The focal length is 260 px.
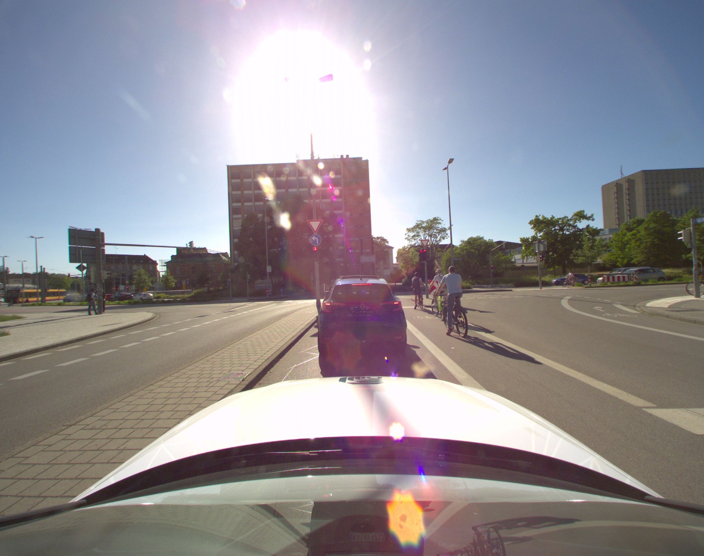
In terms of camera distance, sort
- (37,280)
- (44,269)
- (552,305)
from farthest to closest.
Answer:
(37,280)
(44,269)
(552,305)

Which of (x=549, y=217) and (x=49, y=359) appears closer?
(x=49, y=359)

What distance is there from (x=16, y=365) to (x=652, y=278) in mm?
38805

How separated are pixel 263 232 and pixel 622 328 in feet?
174

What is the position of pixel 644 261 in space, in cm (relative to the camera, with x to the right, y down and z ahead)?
(5112, -265, 4685)

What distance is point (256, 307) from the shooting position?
16756 mm

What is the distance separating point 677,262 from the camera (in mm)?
46103

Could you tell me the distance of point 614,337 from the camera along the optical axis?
620 cm

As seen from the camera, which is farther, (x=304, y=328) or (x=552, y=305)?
(x=552, y=305)

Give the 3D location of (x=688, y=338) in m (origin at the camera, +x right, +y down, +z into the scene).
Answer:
(7.47, 1.39, 5.94)

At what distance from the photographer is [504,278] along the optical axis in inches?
1780

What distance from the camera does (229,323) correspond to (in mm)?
10042

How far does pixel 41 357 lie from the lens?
636 centimetres

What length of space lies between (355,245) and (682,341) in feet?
247

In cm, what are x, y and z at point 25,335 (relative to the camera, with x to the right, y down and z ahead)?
(-1296, 227, 1031)

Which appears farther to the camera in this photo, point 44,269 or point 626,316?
point 44,269

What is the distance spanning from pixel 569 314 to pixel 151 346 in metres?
13.4

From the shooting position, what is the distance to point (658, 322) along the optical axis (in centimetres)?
794

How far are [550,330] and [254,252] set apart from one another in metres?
49.4

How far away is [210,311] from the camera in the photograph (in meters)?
16.4

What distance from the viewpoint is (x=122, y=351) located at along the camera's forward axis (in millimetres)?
6421

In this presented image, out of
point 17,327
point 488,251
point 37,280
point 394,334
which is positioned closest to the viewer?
point 394,334

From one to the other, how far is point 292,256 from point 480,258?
3349cm
